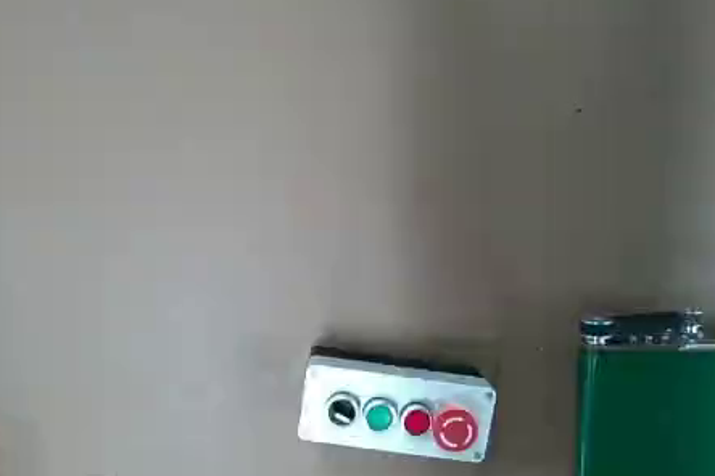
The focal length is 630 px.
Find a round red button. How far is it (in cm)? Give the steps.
Pixel: (456, 430)
Edges: (456, 407), (456, 451)
Span in pixels = 451 − 407 = 44 px
Actual span ≈ 3.8 cm
Depth = focal length × actual span ÷ span in pixels = 630 × 3.8 ÷ 44 = 54.4 cm
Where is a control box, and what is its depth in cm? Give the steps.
Pixel: (413, 409)
Edges: (302, 393), (492, 419)
Span in pixels = √((492 − 302)² + (419 − 393)²) = 192 px
Actual span ≈ 17.1 cm
Depth = focal length × actual span ÷ span in pixels = 630 × 17.1 ÷ 192 = 56.1 cm
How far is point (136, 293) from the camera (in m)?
0.605
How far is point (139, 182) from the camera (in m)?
0.588
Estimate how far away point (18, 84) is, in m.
0.573
